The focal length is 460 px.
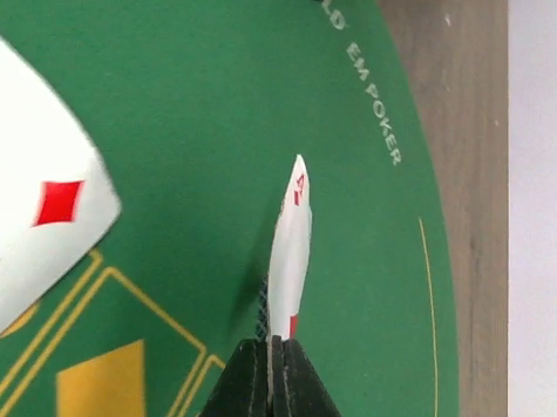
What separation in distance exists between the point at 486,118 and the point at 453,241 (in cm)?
15.6

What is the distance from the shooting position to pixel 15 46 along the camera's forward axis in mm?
107

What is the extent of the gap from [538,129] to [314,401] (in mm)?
482

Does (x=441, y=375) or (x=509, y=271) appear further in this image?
(x=509, y=271)

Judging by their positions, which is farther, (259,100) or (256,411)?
(259,100)

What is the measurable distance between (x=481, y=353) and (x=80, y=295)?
314 millimetres

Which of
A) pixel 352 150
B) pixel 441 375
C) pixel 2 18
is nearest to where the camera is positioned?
pixel 2 18

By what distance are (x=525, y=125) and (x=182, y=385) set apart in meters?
0.460

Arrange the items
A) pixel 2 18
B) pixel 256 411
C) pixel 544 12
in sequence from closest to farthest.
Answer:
pixel 256 411
pixel 2 18
pixel 544 12

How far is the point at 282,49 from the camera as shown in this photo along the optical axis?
18.9cm

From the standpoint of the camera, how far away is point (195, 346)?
14.0 cm

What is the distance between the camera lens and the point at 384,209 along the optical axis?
0.243 metres

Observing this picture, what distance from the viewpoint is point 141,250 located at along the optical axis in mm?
128

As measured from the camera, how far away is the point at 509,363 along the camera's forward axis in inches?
15.41

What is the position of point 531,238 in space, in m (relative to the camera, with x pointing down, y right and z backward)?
(0.027, 0.231, -0.424)

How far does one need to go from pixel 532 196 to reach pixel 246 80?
0.370m

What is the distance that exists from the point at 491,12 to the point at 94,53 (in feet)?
1.569

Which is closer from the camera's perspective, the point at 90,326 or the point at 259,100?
the point at 90,326

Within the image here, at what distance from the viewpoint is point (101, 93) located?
0.123m

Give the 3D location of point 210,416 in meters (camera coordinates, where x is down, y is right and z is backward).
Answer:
(0.029, -0.009, -0.063)

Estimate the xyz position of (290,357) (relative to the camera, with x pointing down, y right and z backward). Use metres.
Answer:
(0.027, 0.002, -0.084)

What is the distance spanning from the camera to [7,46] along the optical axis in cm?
10.6

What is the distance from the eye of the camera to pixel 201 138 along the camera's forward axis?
5.91 inches
